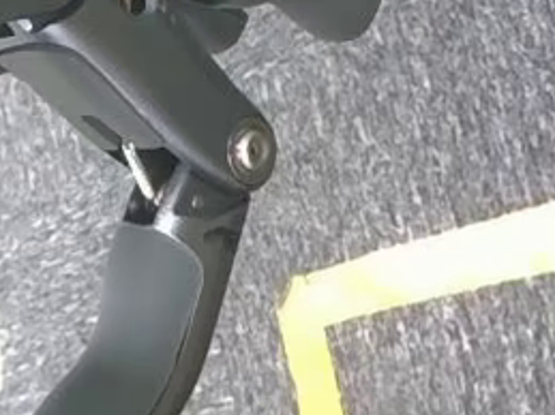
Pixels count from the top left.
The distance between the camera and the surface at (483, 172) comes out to 64 cm.
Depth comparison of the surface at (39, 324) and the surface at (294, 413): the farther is the surface at (39, 324).
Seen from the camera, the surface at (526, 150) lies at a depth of 62 cm.
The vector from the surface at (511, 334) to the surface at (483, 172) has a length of 11 cm.
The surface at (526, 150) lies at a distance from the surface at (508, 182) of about 2 cm.
